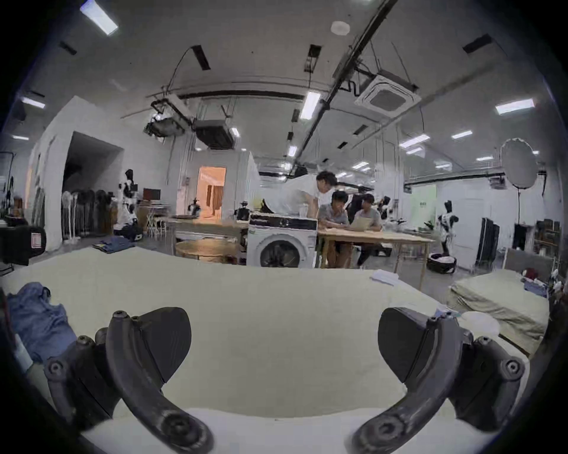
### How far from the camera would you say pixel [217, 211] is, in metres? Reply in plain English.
The distance between the lens and pixel [217, 211] is 6.08 m.

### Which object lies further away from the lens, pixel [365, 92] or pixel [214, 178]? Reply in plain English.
Measured from the camera, the farther of pixel [365, 92] and pixel [214, 178] is pixel [214, 178].

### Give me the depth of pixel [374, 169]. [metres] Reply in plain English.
Pixel [374, 169] sits 6.16 m from the camera.

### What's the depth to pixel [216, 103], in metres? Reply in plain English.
The distance from the camera to pixel [216, 103] is 4.97 m.

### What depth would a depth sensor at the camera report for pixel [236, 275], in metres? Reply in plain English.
The estimated depth of pixel [236, 275] from the camera is 0.76 m.

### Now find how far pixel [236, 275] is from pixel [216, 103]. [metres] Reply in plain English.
Measured in 3D, the distance from pixel [216, 103] to pixel [236, 275] is 6.97 m.

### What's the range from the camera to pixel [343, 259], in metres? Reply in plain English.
The distance between the lens and pixel [343, 259] is 2.10 m.

